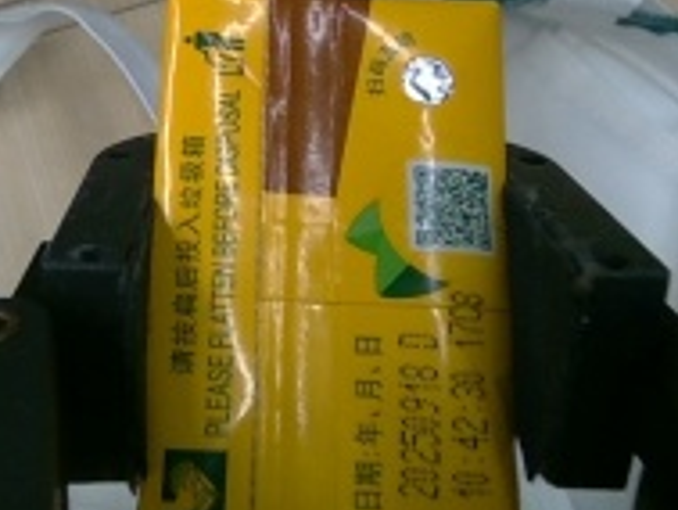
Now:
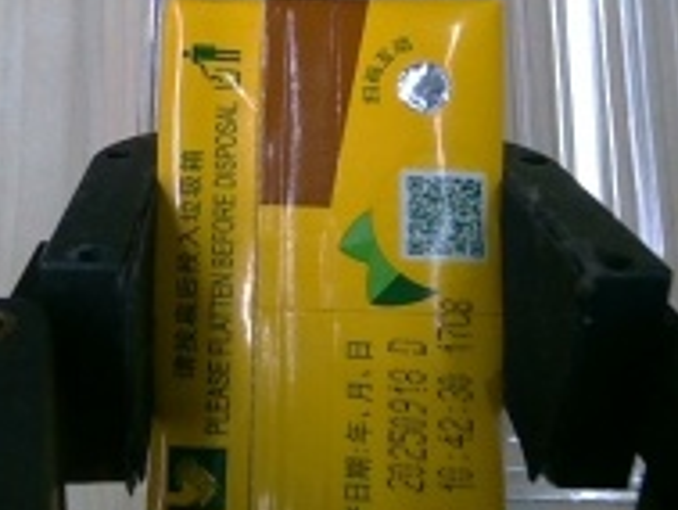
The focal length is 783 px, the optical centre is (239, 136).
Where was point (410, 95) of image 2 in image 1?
moved
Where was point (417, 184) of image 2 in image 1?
moved
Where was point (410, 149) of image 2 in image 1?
moved
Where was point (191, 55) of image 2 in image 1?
moved
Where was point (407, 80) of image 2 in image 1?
moved
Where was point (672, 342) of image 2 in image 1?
on the gripper
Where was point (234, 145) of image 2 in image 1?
moved
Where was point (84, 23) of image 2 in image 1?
out of view
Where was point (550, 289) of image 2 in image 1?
on the gripper
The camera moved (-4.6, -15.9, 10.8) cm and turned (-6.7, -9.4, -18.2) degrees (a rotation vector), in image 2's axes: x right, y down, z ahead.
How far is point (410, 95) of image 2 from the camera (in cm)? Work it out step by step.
In image 1: it moved, so can't triangulate
Depth by eye ≈ 7.7 cm
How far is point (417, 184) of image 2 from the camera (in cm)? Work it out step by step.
In image 1: it moved, so can't triangulate
Depth by eye ≈ 7.5 cm
